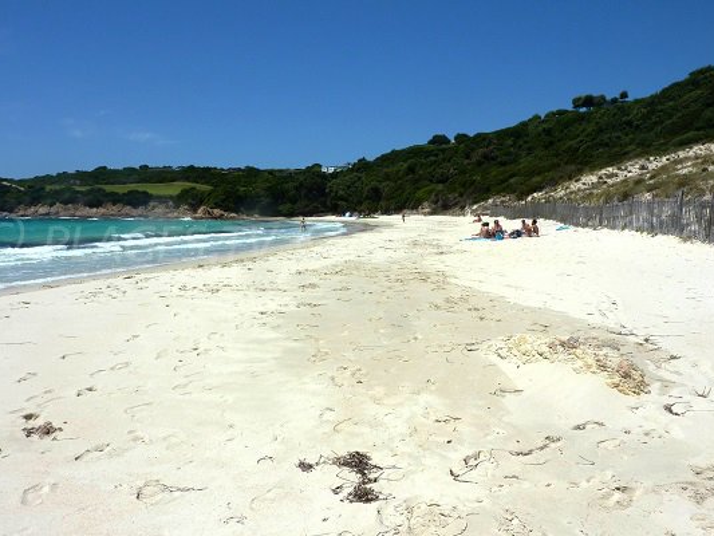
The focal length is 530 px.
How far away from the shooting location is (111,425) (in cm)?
372

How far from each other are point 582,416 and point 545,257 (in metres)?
9.50

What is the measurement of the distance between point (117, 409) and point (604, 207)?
65.6ft

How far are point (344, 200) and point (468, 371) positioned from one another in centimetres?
7319

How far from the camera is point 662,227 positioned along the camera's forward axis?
50.7 feet

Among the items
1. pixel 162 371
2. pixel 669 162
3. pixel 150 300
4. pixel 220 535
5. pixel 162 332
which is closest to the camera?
pixel 220 535

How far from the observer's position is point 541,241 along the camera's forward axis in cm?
1693

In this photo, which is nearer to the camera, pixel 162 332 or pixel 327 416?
pixel 327 416

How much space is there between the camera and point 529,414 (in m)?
3.73

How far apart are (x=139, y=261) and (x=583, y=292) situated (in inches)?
505

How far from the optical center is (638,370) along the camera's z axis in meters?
4.30

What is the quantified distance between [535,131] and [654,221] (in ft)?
180

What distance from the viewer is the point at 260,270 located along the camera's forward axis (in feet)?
41.7

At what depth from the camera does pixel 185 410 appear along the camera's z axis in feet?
12.9

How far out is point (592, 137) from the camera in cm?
5144

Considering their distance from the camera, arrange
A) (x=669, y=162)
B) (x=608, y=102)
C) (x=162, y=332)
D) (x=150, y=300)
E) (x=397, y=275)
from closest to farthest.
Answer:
1. (x=162, y=332)
2. (x=150, y=300)
3. (x=397, y=275)
4. (x=669, y=162)
5. (x=608, y=102)

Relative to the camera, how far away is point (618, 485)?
2.81 meters

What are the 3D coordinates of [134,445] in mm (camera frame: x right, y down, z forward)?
(-1422, 1135, 3404)

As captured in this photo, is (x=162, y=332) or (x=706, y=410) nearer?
(x=706, y=410)

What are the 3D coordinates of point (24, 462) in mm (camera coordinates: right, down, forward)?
(-2000, 1174, 3206)

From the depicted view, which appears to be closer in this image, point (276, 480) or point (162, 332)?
point (276, 480)

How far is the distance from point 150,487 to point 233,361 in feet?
7.19

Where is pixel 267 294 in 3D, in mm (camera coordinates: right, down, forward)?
(-1502, 438, 8908)
